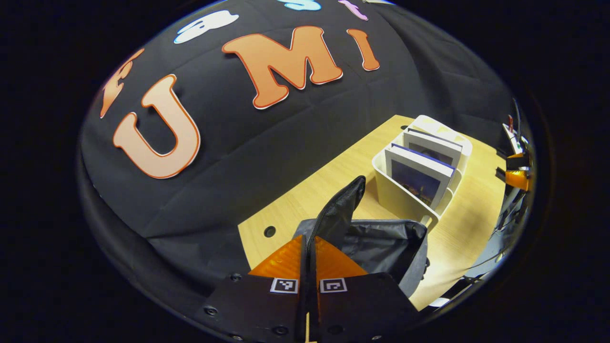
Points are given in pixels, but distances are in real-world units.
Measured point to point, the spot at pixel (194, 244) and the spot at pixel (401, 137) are 1.043 m apart.
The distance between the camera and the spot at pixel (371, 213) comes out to 0.494 m.
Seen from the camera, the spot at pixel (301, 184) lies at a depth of 0.740 m.
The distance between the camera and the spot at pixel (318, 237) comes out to 0.127 m.
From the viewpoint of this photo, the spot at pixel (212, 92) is 0.327 m away.
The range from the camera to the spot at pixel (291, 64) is 0.389 m.
